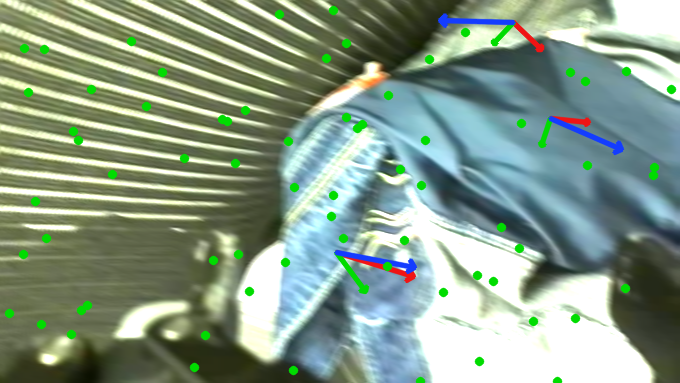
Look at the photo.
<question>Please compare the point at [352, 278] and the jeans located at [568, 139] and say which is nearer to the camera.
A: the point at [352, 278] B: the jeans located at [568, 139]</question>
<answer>B</answer>
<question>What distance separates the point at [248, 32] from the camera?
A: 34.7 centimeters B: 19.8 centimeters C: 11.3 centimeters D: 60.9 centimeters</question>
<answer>A</answer>
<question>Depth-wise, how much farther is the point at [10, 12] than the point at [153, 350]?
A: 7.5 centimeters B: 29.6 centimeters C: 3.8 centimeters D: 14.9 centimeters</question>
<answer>D</answer>
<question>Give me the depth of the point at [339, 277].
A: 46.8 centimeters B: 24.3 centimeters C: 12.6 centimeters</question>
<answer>A</answer>
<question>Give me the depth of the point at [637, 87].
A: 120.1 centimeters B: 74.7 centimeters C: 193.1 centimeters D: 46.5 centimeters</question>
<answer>D</answer>
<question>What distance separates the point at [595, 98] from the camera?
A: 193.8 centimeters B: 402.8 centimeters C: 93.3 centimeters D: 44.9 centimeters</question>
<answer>D</answer>
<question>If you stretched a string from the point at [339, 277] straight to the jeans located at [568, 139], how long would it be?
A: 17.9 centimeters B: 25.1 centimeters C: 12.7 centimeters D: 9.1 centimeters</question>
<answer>A</answer>
